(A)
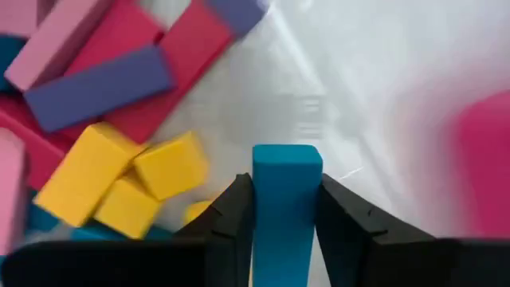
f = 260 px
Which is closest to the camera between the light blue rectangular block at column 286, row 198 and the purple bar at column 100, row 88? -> Depth-wise, of the light blue rectangular block at column 286, row 198 and the purple bar at column 100, row 88, the nearer is the light blue rectangular block.
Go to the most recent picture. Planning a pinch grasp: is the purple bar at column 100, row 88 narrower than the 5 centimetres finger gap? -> Yep
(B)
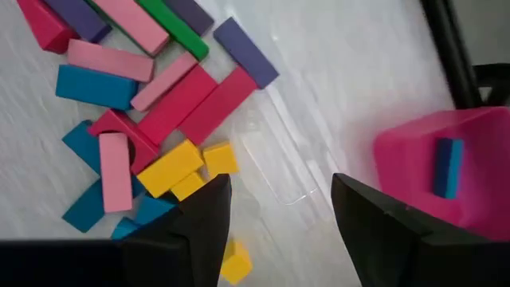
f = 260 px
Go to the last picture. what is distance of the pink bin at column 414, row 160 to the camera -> The depth of the pink bin at column 414, row 160 is 33 centimetres.
